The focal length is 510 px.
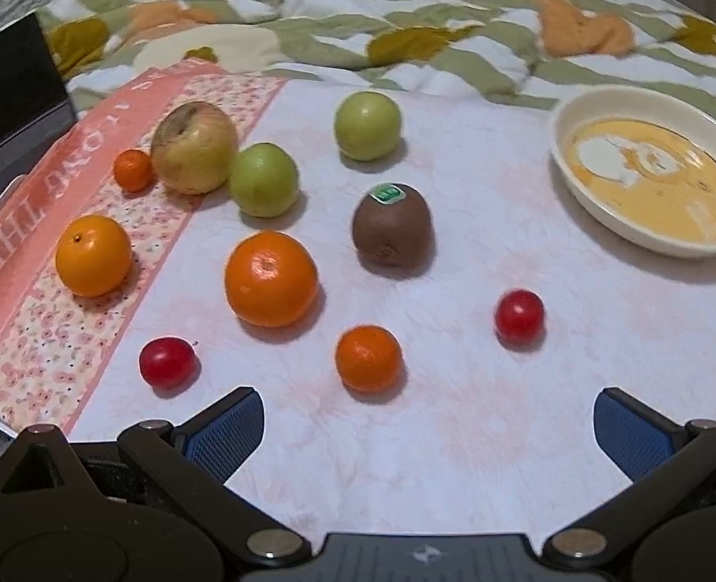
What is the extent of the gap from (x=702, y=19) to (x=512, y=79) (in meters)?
0.681

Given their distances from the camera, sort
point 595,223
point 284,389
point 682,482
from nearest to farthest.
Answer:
point 682,482, point 284,389, point 595,223

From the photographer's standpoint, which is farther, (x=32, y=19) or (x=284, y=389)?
(x=32, y=19)

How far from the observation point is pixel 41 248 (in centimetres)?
38.1

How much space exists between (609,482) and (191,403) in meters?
0.242

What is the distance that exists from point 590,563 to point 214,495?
5.3 centimetres

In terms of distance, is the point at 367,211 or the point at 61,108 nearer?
the point at 367,211

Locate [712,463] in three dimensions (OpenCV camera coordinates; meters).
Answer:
(0.057, 0.029, 0.067)

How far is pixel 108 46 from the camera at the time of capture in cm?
93.2

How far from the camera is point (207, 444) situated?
106 millimetres

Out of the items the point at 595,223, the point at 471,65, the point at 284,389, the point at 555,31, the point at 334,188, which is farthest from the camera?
the point at 555,31

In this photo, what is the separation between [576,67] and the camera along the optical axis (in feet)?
2.678

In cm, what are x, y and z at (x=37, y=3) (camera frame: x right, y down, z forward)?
(-91.4, -75.9, 106.6)

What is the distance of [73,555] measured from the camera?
0.052m

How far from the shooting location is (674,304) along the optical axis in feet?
1.017

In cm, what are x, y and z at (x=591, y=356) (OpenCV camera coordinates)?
(14.1, 4.1, 29.5)

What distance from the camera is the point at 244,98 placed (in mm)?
476

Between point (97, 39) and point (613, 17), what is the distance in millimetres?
1085

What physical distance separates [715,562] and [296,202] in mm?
367

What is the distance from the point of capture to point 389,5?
0.954 m

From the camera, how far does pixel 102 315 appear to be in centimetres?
33.9

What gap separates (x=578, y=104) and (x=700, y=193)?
13.2 cm

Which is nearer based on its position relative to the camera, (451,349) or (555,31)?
(451,349)
